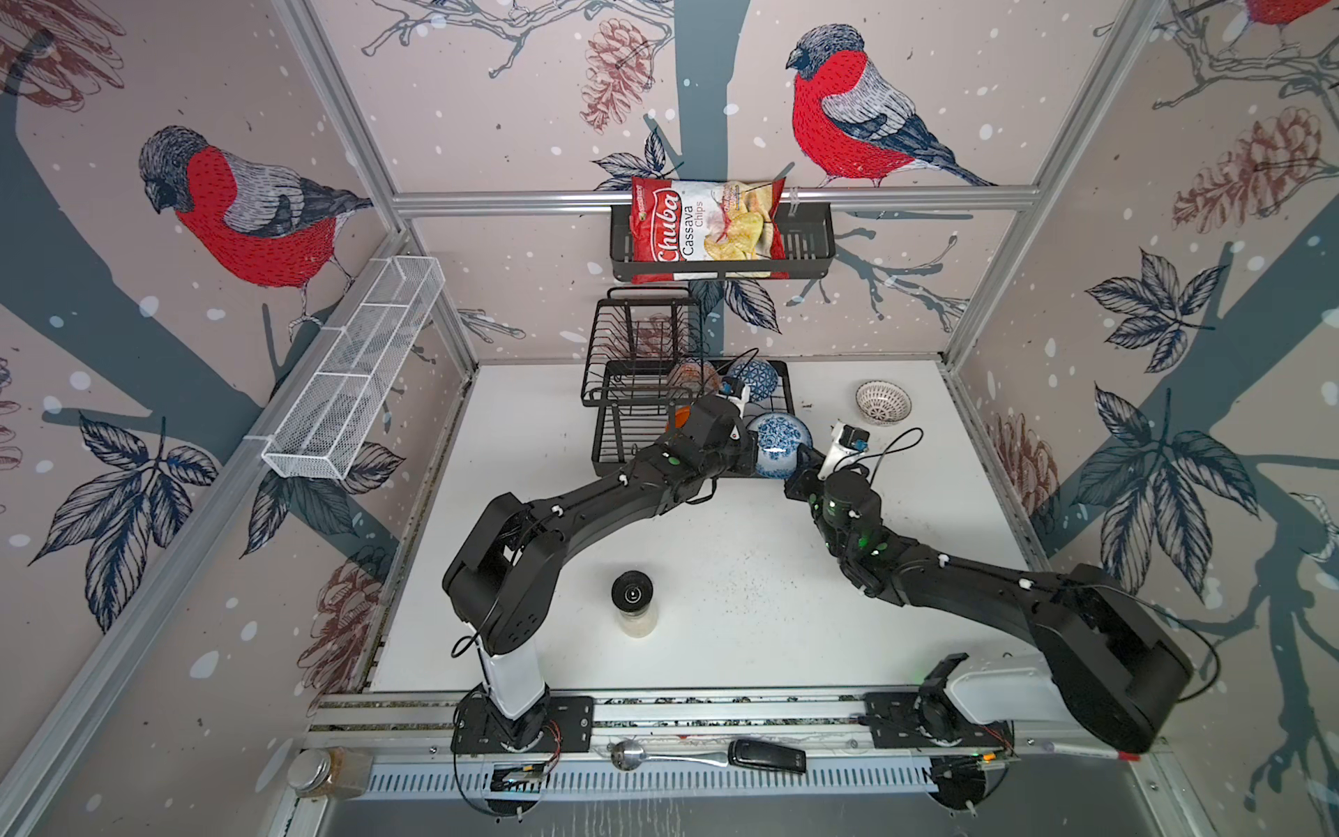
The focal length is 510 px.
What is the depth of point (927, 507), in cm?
98.8
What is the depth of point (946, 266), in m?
1.102
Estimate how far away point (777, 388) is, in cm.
113.7
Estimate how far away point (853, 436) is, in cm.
72.6
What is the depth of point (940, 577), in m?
0.566
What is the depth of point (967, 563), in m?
0.565
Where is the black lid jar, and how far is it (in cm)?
(632, 591), 76.1 cm
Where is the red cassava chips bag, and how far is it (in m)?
(736, 243), 0.906 m
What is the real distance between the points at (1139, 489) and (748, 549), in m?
0.606
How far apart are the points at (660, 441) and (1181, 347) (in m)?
0.721
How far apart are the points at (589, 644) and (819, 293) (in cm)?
87.1
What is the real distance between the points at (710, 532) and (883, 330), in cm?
67.1
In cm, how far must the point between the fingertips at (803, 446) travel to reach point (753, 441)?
13.4
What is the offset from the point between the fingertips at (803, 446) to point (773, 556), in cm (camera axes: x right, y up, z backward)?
-4.1, -20.5, -5.9
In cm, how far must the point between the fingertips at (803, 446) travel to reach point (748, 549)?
22.3
